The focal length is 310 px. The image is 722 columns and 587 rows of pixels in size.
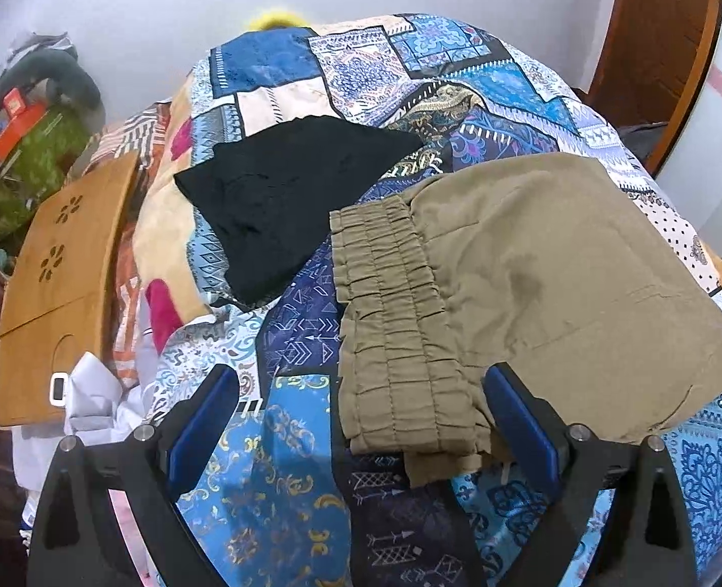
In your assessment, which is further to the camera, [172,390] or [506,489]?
[172,390]

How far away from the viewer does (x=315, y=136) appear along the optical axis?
398 mm

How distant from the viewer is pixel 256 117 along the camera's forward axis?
42.5 cm

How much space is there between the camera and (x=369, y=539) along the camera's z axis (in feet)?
0.327

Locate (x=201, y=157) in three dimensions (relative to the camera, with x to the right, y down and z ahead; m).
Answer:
(-0.232, -0.194, 0.377)

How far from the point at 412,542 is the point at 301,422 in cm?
8.6

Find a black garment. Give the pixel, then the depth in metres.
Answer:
(284, 198), 0.340 metres

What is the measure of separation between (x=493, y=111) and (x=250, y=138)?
333mm

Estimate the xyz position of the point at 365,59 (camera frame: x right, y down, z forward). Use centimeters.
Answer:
(0.9, -46.2, 49.1)

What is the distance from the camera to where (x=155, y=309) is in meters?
0.264

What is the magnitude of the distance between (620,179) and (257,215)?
529 mm

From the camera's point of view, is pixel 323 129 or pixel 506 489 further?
pixel 323 129

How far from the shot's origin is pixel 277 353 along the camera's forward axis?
21.0cm

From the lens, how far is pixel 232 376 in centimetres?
10.1

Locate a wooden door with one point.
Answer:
(664,41)

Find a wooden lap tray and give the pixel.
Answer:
(56,289)

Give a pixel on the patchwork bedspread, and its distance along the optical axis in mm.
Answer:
(299, 502), 128 mm

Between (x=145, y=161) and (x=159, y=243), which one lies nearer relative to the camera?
(x=159, y=243)

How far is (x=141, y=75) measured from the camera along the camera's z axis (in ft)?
2.789

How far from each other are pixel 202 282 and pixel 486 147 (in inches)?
11.90

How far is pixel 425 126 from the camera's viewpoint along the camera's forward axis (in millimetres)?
332
